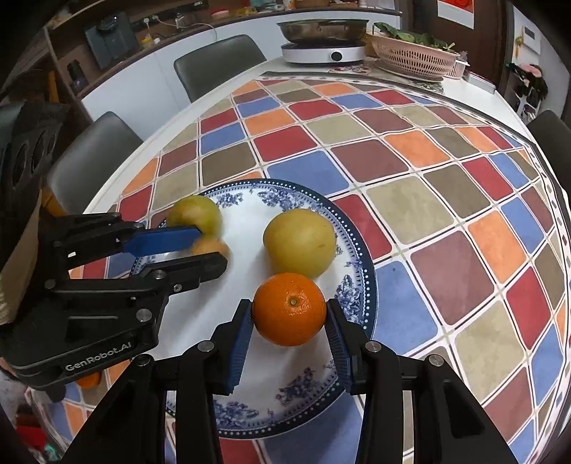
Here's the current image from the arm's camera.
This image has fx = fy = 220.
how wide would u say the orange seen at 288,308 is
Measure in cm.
About 3.7 centimetres.
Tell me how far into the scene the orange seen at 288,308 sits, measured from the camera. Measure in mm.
Looks like 102 millimetres.
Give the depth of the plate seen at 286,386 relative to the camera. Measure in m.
That's 0.119 metres.
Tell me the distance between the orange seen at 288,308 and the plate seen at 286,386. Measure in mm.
The distance is about 61 millimetres.
